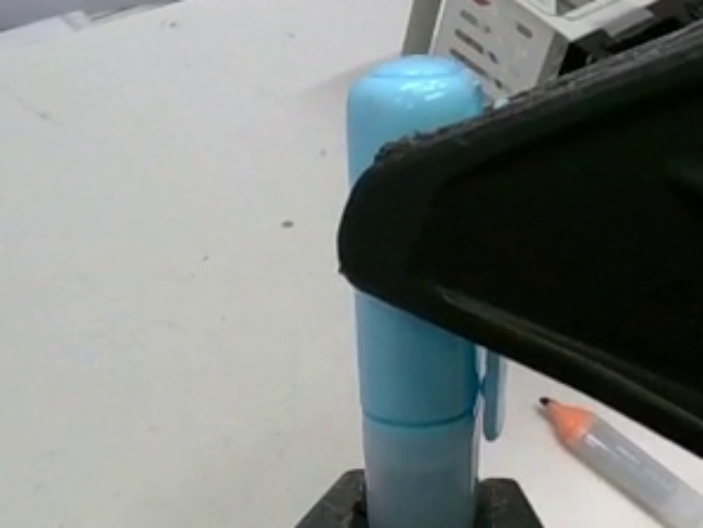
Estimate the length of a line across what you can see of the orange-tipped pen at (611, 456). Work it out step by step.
True size ≈ 10.6 cm
Endpoints: (539, 400), (702, 526)
Size in the image = √((702 - 539)² + (526 - 400)²) = 206 px
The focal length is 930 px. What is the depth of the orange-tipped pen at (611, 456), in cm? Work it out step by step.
Depth = focal length · true size / size in the image = 930 · 10.6 / 206 = 47.9 cm
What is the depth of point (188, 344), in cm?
47.2
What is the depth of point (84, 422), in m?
0.43
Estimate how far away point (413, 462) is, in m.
0.11
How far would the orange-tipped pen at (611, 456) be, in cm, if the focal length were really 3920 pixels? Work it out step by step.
Depth = focal length · true size / size in the image = 3920 · 10.6 / 206 = 201.7 cm
